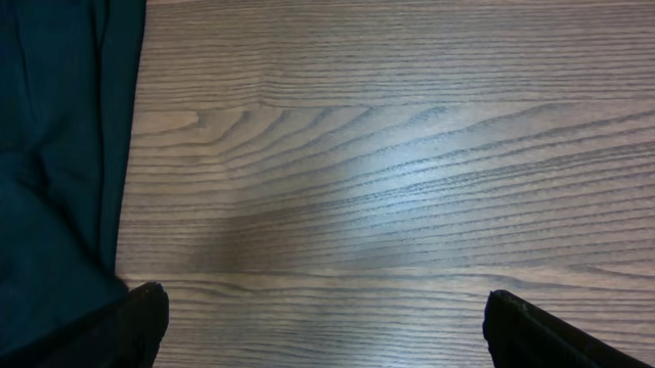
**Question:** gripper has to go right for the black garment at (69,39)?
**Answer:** No.

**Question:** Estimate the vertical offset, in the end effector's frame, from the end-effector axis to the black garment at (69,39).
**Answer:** The up/down offset of the black garment at (69,39) from the tool axis, in the gripper frame, is 2.4 inches up.

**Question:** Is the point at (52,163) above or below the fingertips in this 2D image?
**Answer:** The point at (52,163) appears above the fingertips in the 2D image.

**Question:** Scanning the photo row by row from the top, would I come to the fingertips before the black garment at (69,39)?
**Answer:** No.

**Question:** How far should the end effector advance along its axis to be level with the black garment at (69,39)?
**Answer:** The gripper's remaining advance to be level with the black garment at (69,39) is 7.8 inches.

